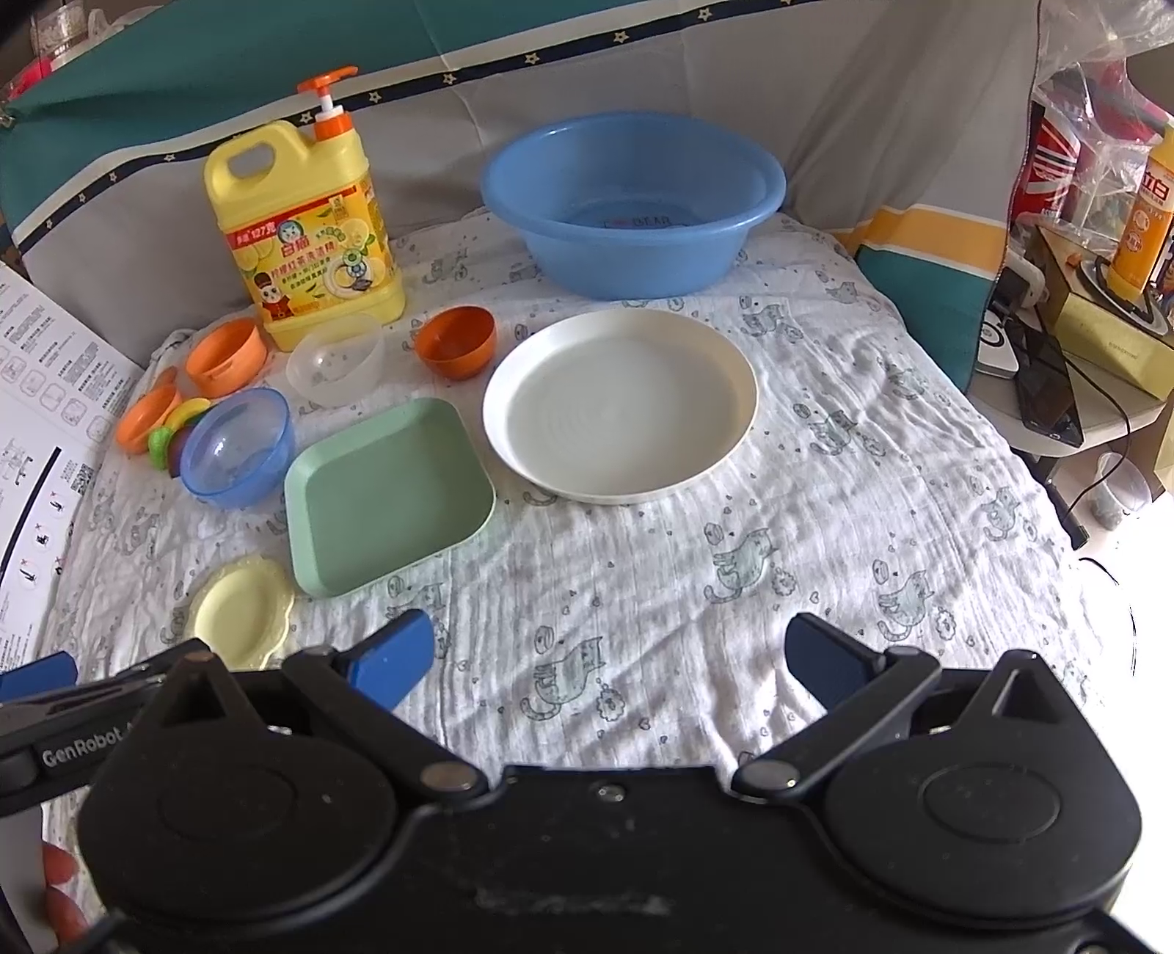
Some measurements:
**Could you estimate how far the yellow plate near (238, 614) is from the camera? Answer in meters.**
0.295 m

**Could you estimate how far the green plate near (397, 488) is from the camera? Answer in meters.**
0.353 m

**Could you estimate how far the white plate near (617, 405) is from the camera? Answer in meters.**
0.384 m

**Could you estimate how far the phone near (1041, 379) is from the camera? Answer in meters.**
0.424 m

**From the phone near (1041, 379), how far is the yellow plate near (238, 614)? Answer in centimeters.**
73.2 cm

